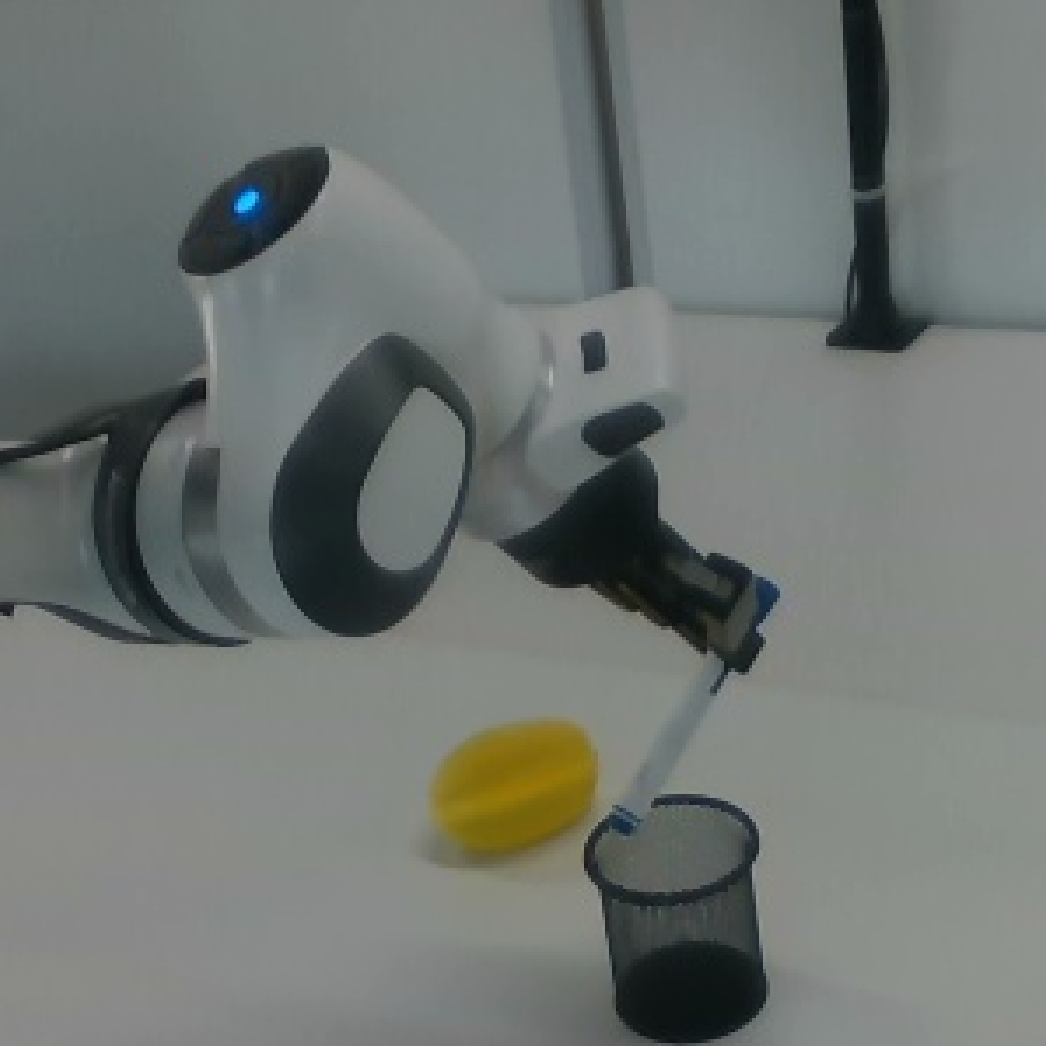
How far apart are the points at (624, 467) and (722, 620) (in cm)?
8.3
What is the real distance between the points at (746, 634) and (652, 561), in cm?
9.8
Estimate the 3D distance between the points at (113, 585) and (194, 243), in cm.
13.6
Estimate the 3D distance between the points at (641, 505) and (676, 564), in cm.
3.5
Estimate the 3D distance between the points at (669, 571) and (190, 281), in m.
0.260
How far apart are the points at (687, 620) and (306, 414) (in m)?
0.269
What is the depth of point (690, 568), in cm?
94.4
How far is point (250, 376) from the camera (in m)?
0.776
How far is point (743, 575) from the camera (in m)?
0.942
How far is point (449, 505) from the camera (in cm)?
80.5
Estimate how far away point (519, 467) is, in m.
0.866
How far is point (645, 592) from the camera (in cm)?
96.7
